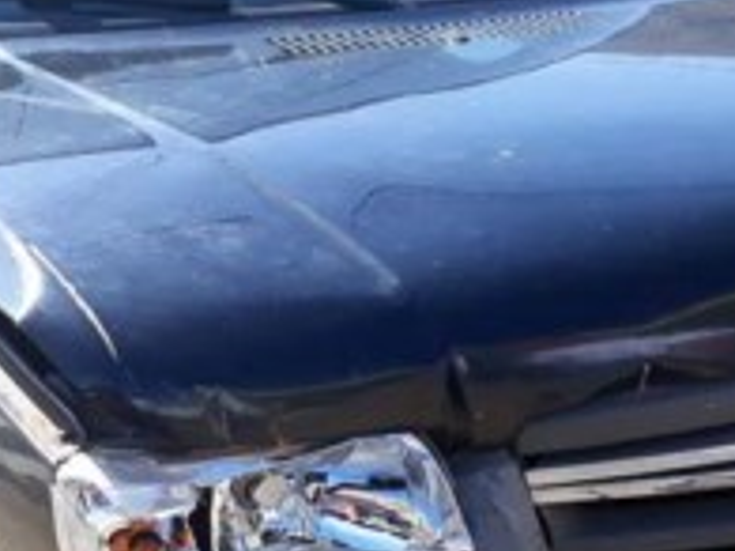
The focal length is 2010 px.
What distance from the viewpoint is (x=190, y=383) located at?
7.20 ft

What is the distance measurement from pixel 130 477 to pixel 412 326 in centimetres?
35

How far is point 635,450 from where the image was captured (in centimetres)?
233

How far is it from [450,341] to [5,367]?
54cm

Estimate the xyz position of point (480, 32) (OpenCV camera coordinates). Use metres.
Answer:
(0.19, -0.41, 3.42)

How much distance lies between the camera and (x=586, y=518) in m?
2.32

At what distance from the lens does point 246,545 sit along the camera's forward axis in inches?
87.8

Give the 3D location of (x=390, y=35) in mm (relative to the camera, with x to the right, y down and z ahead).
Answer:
(39, -400, 3393)

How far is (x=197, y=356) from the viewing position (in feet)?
7.27

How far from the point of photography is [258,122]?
2.88 metres

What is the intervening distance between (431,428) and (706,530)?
36 centimetres

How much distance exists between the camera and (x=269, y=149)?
2.75 m

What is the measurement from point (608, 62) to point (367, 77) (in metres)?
0.39

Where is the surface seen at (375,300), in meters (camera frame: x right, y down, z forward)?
(0.01, 0.03, 2.28)

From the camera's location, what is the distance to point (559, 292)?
91.1 inches

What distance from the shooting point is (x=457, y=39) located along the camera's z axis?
336 centimetres
